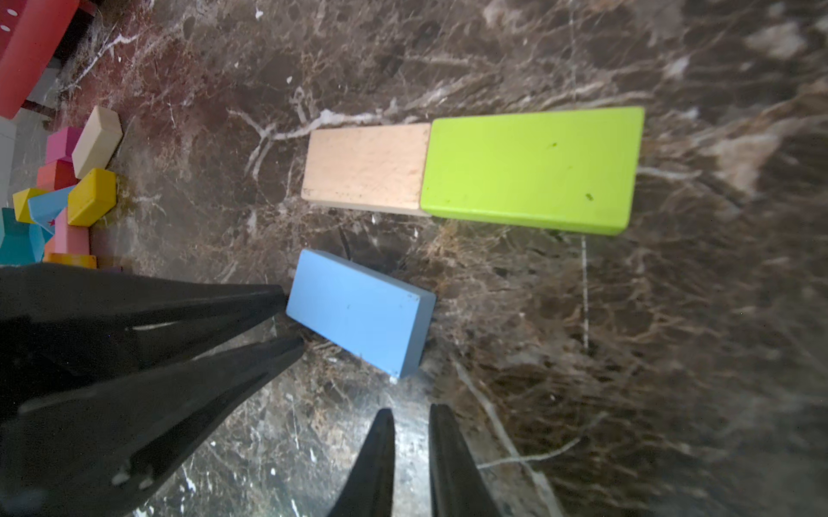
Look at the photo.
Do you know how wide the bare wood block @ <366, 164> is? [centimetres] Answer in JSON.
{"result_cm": 3.1}
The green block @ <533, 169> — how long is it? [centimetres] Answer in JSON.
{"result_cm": 6.0}
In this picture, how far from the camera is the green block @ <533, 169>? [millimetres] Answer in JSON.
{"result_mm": 85}
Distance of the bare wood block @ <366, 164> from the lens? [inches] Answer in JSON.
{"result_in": 4.4}
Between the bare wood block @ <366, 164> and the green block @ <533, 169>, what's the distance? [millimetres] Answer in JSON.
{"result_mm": 61}
